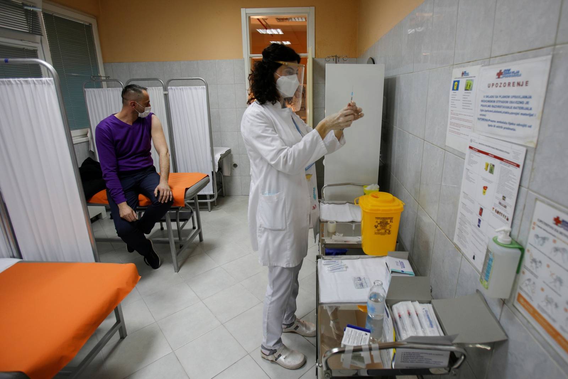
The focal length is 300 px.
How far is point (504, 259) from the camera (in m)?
0.768
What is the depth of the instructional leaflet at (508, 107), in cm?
77.1
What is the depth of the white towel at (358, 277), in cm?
128.2
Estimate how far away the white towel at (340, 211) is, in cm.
198.9
